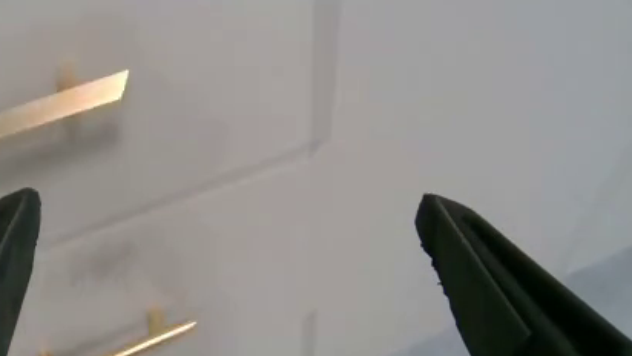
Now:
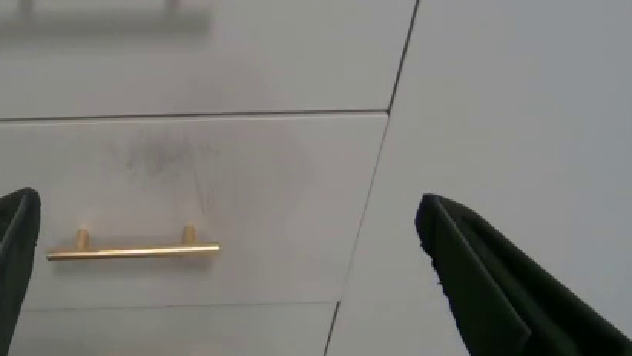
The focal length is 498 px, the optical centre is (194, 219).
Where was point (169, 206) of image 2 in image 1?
[126, 300]
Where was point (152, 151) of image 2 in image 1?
[95, 263]
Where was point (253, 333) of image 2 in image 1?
out of view
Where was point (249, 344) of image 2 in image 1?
out of view
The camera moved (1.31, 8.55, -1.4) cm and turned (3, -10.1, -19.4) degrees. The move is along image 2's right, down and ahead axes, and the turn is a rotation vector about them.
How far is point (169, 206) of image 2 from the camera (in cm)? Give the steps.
Same point in image 1: (126, 300)
Lens distortion: small
Without the rotation = (126, 300) rotated by (-3, 10.1, 19.4) degrees = (185, 313)
Disparity in y = 313 - 206 = 107 px
Pixels from centre = 313 - 219 = 94 px
Depth = (focal length * move down - pixels from centre * move ahead) / disparity = (498 * 8.55 - 94 * (-1.4)) / 107 = (4257.9 - (-131.6)) / 107 = 4389.5 / 107 = 41.0 cm
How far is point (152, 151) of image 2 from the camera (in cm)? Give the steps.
Same point in image 1: (95, 263)
Lens distortion: small
Without the rotation = (95, 263) rotated by (-3, 10.1, 19.4) degrees = (169, 267)
Disparity in y = 267 - 151 = 116 px
Pixels from centre = 267 - 219 = 48 px
Depth = (focal length * move down - pixels from centre * move ahead) / disparity = (498 * 8.55 - 48 * (-1.4)) / 116 = (4257.9 - (-67.2)) / 116 = 4325.1 / 116 = 37.3 cm
